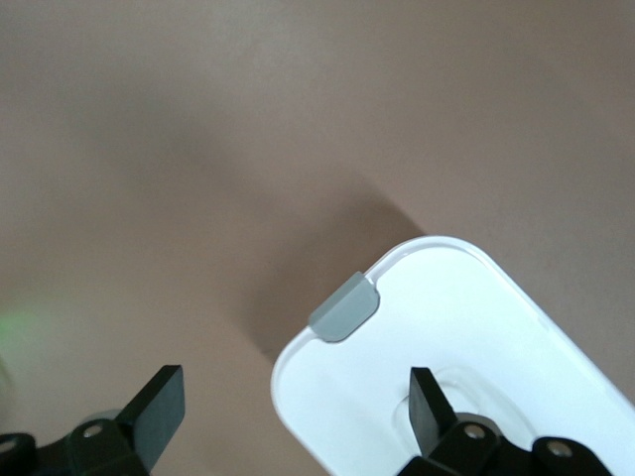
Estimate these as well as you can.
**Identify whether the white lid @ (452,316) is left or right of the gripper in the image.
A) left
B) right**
B) right

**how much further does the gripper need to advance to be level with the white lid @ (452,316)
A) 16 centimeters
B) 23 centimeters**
A) 16 centimeters

